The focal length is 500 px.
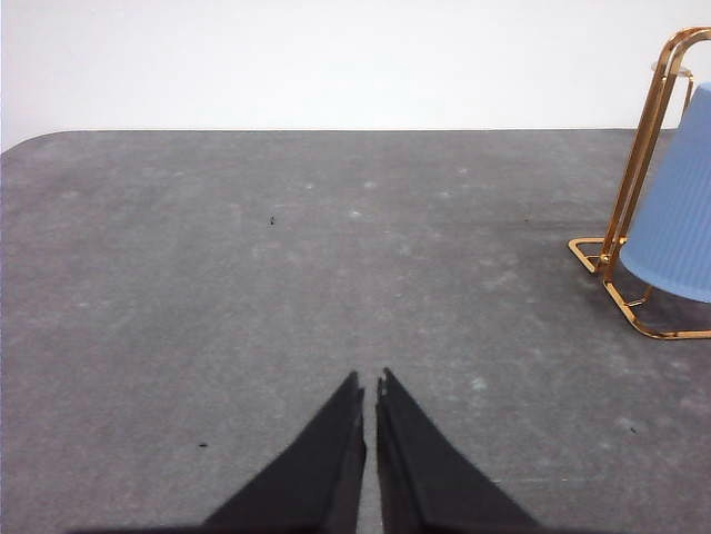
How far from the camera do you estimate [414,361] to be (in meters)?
0.31

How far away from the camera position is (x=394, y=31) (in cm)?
64.5

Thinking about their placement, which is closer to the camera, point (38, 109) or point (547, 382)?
point (547, 382)

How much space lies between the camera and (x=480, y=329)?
13.09 inches

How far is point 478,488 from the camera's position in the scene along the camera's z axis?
77 millimetres

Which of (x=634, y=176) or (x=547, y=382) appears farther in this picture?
(x=634, y=176)

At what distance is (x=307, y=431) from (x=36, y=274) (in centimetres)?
37.9

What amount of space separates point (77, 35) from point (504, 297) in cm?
62.1

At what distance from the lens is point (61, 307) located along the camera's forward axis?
0.35 metres

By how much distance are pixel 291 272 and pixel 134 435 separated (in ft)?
0.55

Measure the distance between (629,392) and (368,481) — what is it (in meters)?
0.16

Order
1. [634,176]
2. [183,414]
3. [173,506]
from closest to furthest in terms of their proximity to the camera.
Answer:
[173,506] < [183,414] < [634,176]

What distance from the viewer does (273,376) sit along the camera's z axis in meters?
0.29

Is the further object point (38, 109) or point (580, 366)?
point (38, 109)

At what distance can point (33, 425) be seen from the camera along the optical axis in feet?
0.86

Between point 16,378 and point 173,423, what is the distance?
0.11 meters

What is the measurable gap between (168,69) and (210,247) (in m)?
0.36

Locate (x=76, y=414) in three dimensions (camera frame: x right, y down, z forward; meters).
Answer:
(-0.156, 0.079, 0.270)

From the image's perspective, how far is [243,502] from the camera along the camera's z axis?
0.07 m

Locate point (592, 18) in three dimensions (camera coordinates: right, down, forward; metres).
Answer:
(0.282, -0.314, 0.643)

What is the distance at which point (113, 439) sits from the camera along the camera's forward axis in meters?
0.26

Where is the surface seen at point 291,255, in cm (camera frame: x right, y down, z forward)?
(-6.4, -0.9, 41.3)

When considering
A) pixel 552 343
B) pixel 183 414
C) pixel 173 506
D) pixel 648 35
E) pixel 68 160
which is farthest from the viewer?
pixel 648 35
